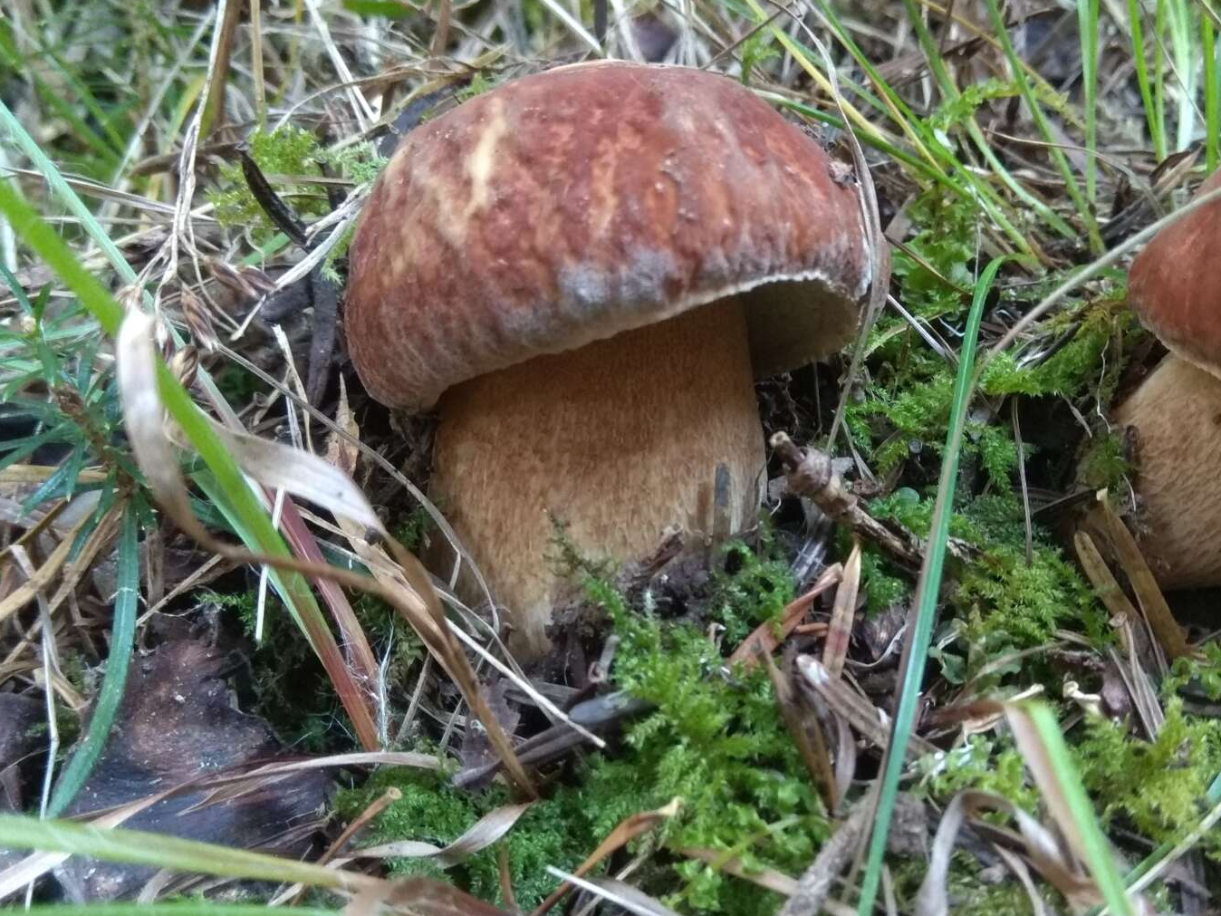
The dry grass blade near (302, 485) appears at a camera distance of 17.3 centimetres.
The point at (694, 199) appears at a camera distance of 20.0 centimetres.
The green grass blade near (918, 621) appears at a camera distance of 20.7 centimetres.
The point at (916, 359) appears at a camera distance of 27.2 centimetres.
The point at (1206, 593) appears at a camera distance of 26.1 centimetres.
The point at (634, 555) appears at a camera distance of 24.1 centimetres.
